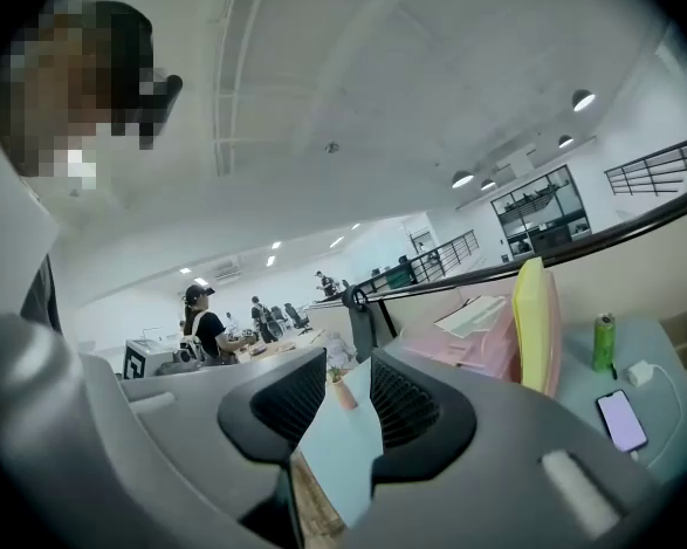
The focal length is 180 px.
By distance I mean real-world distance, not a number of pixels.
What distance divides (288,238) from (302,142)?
1603 millimetres

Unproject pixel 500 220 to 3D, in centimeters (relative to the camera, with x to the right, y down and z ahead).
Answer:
(564.3, -186.8, 483.2)

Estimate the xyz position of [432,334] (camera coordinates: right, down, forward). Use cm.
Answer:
(24.5, 16.9, 44.5)

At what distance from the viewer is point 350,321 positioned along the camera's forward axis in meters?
1.404

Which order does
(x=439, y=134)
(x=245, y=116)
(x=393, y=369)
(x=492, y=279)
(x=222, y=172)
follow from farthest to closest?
(x=439, y=134)
(x=222, y=172)
(x=245, y=116)
(x=492, y=279)
(x=393, y=369)

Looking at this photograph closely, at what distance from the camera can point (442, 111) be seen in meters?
2.249

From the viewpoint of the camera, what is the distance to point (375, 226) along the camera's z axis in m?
5.703

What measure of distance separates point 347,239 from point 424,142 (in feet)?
12.161

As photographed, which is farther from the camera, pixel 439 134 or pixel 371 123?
pixel 439 134

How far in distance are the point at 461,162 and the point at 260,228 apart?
213.97 inches

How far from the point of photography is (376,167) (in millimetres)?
3451

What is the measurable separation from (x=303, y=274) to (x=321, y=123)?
413.2 cm

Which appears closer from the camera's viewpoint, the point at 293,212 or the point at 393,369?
the point at 393,369

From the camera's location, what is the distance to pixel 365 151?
2996mm

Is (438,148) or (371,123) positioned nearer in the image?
(371,123)

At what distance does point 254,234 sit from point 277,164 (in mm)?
1274

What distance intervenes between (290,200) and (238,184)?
895 mm

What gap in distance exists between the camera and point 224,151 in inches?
72.56

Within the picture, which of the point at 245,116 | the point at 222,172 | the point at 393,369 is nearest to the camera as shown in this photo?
the point at 393,369

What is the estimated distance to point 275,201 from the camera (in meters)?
2.648

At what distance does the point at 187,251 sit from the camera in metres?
2.068

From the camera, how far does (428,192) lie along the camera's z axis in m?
4.446

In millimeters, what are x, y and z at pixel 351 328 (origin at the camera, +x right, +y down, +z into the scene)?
(69, 466, 1489)
